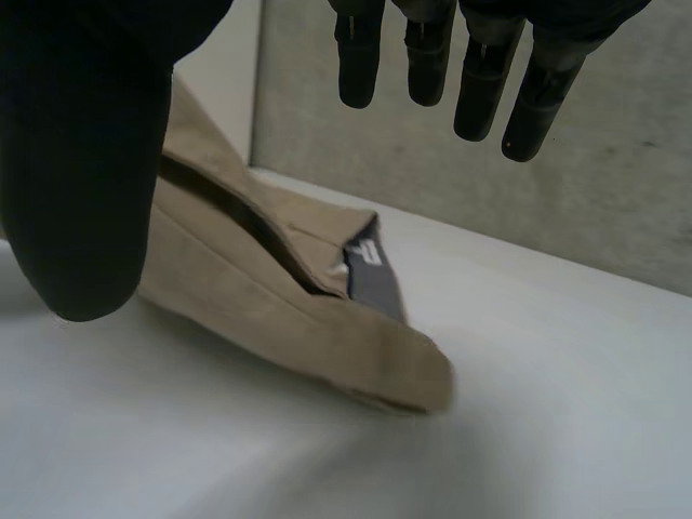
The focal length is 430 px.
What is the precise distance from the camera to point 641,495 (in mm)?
199

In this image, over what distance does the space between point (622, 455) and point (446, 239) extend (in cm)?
39.5

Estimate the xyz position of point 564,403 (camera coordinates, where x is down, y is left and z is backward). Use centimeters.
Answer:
(8.9, -13.4, -25.5)

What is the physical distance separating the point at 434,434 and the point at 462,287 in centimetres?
21.5

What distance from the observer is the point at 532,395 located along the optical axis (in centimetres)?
25.9

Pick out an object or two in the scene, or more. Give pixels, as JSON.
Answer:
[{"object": "shorts", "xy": [270, 314]}]

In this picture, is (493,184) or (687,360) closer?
(687,360)

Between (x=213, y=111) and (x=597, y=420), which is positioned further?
(x=213, y=111)

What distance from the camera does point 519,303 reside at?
397 mm

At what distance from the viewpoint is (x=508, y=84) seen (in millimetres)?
598

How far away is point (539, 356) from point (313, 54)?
0.69 metres

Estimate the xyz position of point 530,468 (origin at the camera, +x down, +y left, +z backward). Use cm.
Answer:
(10.4, -9.2, -20.7)

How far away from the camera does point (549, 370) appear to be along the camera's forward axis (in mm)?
287

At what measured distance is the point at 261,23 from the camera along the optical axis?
844mm

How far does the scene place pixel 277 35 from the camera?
82.8cm

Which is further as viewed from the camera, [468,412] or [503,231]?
[503,231]

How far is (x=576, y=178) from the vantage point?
1.865 ft

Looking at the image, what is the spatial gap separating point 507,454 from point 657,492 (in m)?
0.07
